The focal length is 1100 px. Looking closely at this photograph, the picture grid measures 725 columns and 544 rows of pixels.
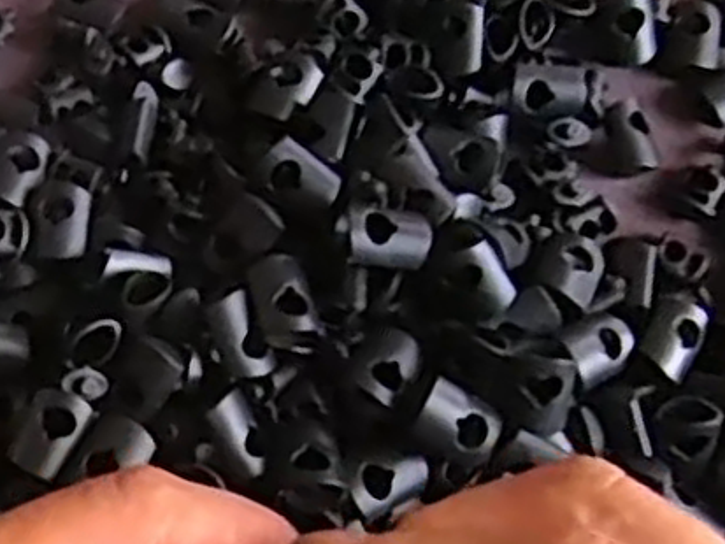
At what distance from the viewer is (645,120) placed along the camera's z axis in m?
0.317

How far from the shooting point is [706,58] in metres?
0.326

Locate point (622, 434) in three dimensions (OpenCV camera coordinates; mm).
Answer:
(59, 38, 275)

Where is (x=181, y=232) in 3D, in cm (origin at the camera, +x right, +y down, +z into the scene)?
(-4.4, -1.0, 26.4)

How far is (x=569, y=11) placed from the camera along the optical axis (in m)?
0.311

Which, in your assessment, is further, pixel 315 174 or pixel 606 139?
pixel 606 139

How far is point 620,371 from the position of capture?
279 mm

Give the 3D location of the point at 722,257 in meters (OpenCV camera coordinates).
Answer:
(0.092, -0.004, 0.313)

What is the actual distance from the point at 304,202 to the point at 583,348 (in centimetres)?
7.5

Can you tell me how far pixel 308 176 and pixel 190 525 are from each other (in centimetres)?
10.2

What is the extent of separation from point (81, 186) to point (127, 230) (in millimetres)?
17

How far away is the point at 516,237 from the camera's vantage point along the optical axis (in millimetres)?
288

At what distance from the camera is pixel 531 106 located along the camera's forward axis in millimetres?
302

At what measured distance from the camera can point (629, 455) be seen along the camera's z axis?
0.275 meters

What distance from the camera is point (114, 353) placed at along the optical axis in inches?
9.88

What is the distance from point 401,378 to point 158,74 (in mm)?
105

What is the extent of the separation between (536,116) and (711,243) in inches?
2.26

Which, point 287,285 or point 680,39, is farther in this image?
point 680,39

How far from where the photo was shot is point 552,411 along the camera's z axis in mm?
260

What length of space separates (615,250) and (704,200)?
2.8 centimetres
